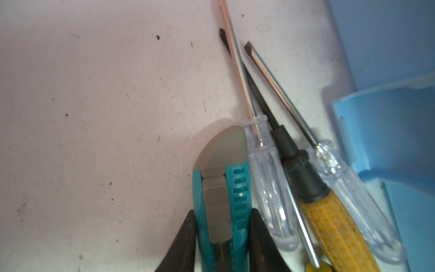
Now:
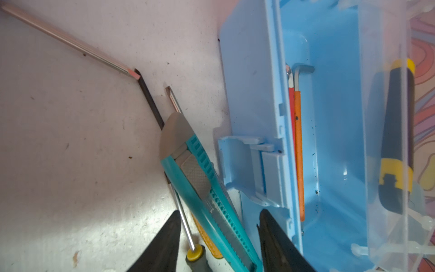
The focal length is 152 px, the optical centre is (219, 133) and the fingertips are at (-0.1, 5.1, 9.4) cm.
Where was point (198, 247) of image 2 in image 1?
[324, 266]
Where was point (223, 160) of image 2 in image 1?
[348, 132]
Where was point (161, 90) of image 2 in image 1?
[240, 53]
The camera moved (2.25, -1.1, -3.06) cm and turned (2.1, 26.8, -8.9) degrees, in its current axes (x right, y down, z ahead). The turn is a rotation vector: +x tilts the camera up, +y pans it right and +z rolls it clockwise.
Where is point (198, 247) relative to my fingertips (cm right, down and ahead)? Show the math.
Match in image 1: (324, 266)
Lens distortion: small
Without the rotation = (324, 266) rotated by (-2.1, -26.8, 8.9) degrees = (224, 263)
Shift in x = 224 − 198 = 26 px
Pixels from centre = 224 − 219 = 5 px
Depth = (focal length × move right − pixels from centre × move ahead) / shift = (152 × 2.25 − 5 × (-3.06)) / 26 = (342 − (-15.3)) / 26 = 357.3 / 26 = 13.7 cm
Right of the camera ≈ -1.9 cm
Down from the camera ≈ 9.6 cm
Offset = (right, down, depth) − fingertips = (-1.9, 9.6, 13.7) − (-0.1, 5.1, 9.4) = (-1.8, 4.5, 4.3) cm
Between the fingers? no
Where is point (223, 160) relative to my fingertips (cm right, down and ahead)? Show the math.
Match in image 1: (348, 132)
Lens distortion: small
Without the rotation = (348, 132) rotated by (-2.1, -26.8, 8.9) degrees = (254, 148)
Shift in x = 254 − 223 = 31 px
Pixels from centre = 254 − 219 = 35 px
Depth = (focal length × move right − pixels from centre × move ahead) / shift = (152 × 2.25 − 35 × (-3.06)) / 31 = (342 − (-107.1)) / 31 = 449.1 / 31 = 14.5 cm
Right of the camera ≈ 0.4 cm
Down from the camera ≈ 2.4 cm
Offset = (right, down, depth) − fingertips = (0.4, 2.4, 14.5) − (-0.1, 5.1, 9.4) = (0.5, -2.7, 5.1) cm
Between the fingers? no
